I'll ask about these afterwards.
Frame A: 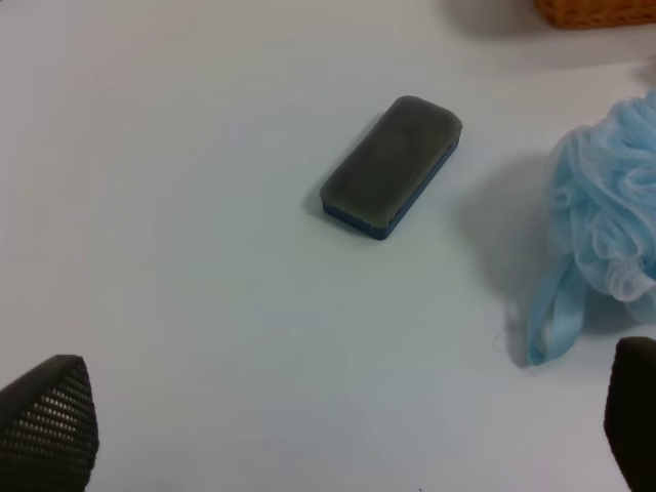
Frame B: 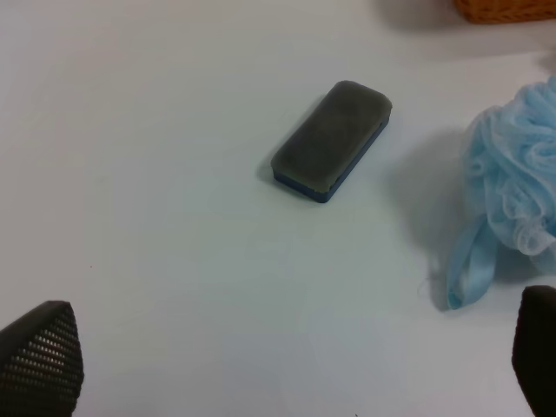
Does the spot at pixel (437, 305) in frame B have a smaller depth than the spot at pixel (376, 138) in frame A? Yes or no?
yes
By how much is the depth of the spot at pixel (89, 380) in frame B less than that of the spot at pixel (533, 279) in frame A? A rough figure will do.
5 cm
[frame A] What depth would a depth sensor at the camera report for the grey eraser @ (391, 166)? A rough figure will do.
about 35 cm
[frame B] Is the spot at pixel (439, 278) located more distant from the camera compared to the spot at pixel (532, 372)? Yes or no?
yes
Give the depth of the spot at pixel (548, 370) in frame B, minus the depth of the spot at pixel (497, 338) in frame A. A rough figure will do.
-20 cm
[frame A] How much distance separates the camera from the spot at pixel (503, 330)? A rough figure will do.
about 31 cm
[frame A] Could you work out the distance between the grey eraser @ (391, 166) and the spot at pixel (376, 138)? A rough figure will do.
about 2 cm
